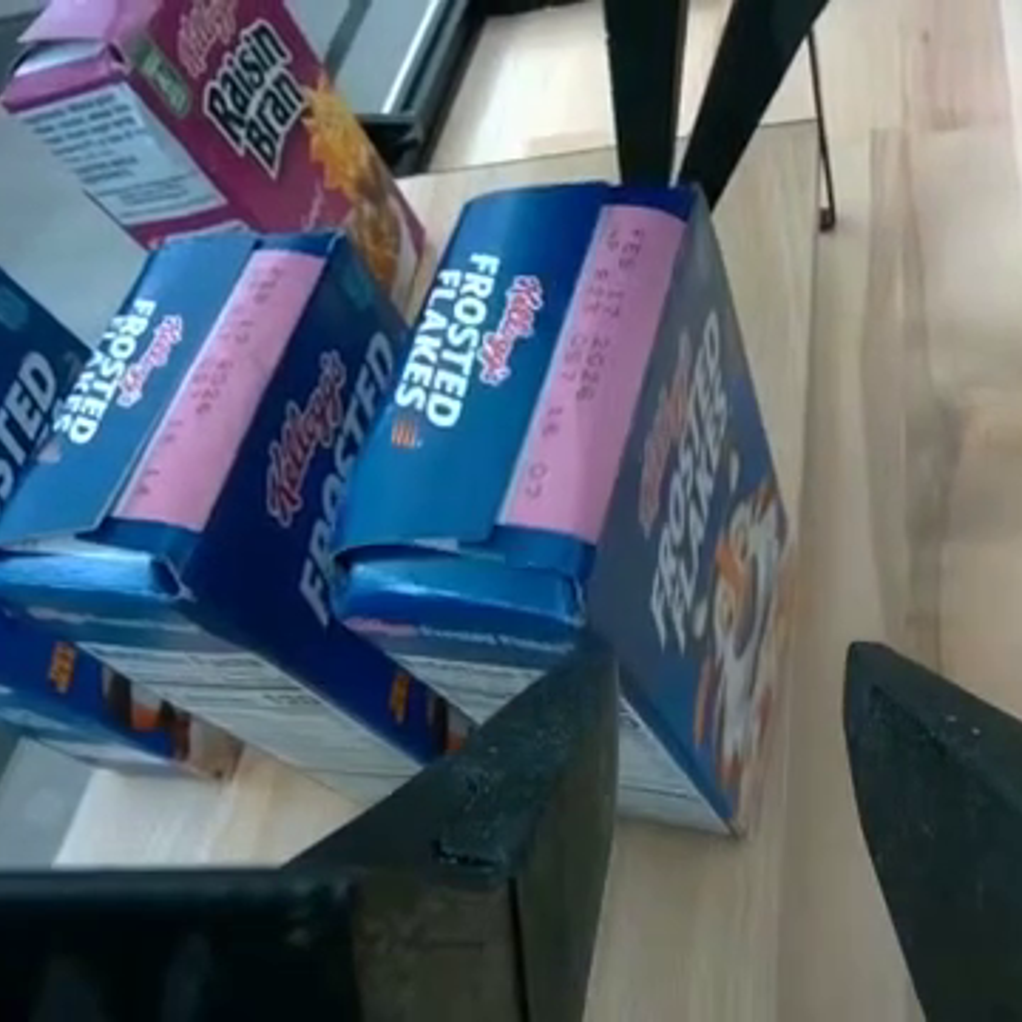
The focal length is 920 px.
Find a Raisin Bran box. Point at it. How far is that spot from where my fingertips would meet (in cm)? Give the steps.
Where the fingertips would meet: at (734, 680), depth: about 11.0 cm
Raisin Bran box: at (171, 95), depth: about 23.1 cm
Forward = object depth - fingertip depth = 23.1 - 11.0 = 12.1 cm
Right of the fingertips: about -13.1 cm
Down from the fingertips: about -12.7 cm
Distance = sqrt(forward^2 + right^2 + down^2) = sqrt(12.1^2 + (-13.1)^2 + (-12.7)^2) = 21.9 cm
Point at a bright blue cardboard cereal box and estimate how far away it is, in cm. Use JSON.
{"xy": [160, 543], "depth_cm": 12.5}
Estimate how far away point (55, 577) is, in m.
0.128
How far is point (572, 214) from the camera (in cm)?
13.4
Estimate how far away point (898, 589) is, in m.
0.275
